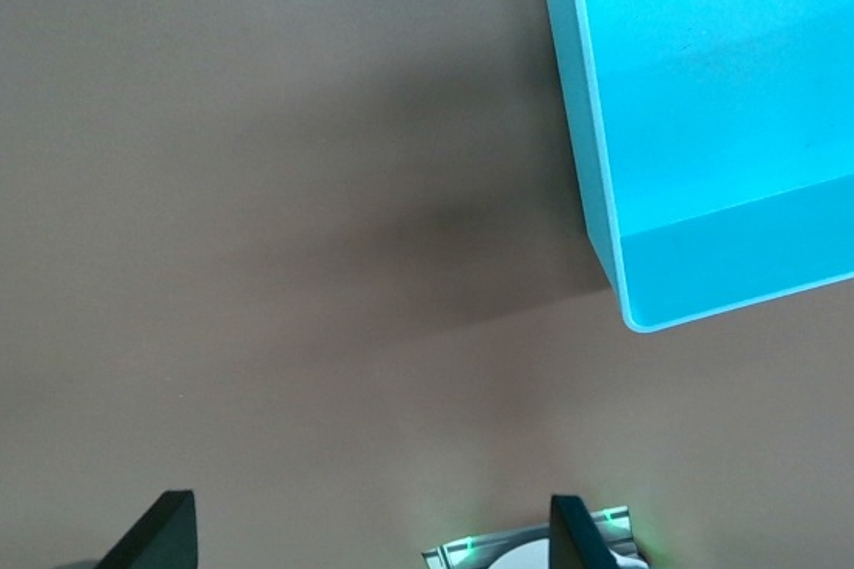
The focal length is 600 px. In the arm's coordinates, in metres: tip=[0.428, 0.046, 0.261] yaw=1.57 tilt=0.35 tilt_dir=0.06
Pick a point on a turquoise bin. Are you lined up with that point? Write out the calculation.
Turquoise bin: at (733, 52)
Spot straight below the gripper: (387, 203)
Error right in the picture ~ 0.214 m
Error up in the picture ~ 0.093 m
Picture right, in the arm's axes = (cos(yaw), sin(yaw)) = (cos(1.57), sin(1.57)) = (0.001, 1.000)
Picture up, in the arm's axes = (-sin(yaw), cos(yaw)) = (-1.000, 0.001)
Move = error right * picture right + error up * picture up = 0.214 * (0.001, 1.000) + 0.093 * (-1.000, 0.001) = (-0.093, 0.214) m
Goal = tip + move = (0.428, 0.046) + (-0.093, 0.214) = (0.335, 0.260) m
Distance to move = sqrt((-0.093)**2 + 0.214**2) = 0.233 m
Lined up (within 0.02 m)? 0.233 >= 0.02, so no
